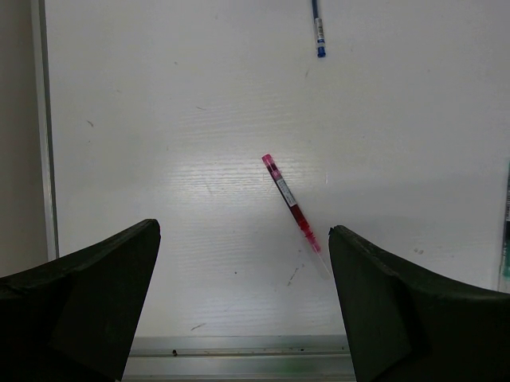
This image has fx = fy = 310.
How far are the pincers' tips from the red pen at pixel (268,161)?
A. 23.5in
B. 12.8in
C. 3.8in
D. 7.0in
D
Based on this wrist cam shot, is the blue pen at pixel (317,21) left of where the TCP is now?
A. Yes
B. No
B
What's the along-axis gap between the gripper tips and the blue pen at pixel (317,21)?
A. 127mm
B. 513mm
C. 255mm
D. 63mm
C
